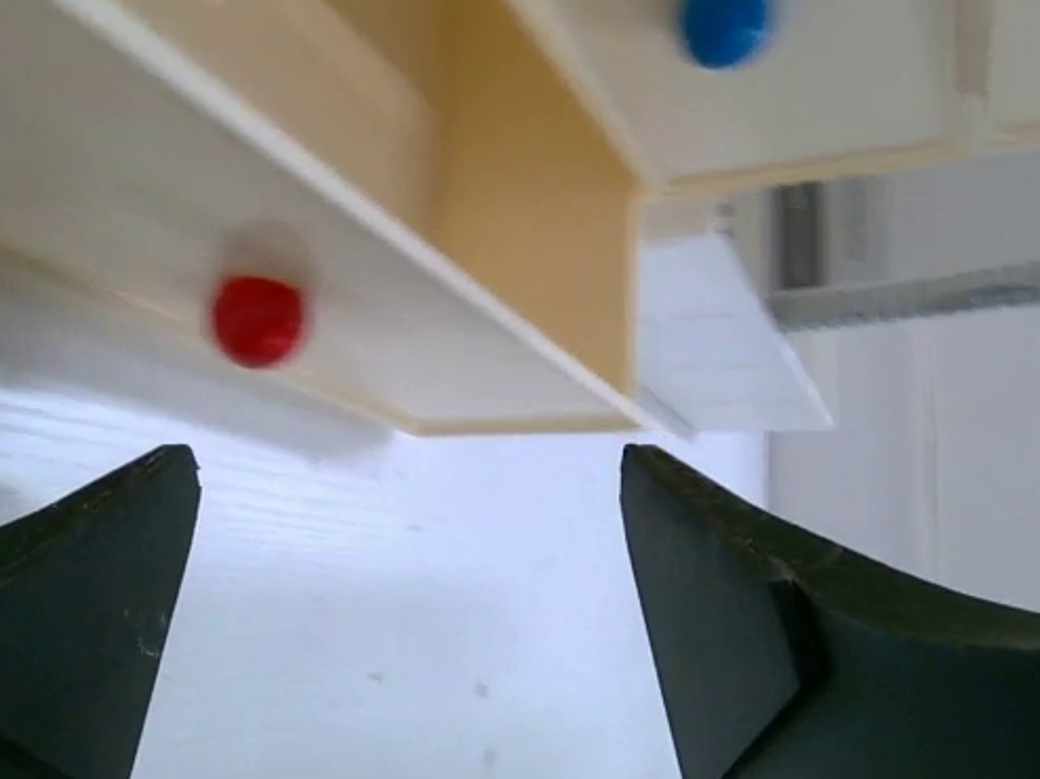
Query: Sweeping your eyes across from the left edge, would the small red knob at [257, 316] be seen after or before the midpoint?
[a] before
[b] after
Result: a
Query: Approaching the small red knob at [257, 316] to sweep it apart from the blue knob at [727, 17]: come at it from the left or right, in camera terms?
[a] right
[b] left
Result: a
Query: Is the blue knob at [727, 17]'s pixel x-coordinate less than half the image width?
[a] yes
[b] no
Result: b
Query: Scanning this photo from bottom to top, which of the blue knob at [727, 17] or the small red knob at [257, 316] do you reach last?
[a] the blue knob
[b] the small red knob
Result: a
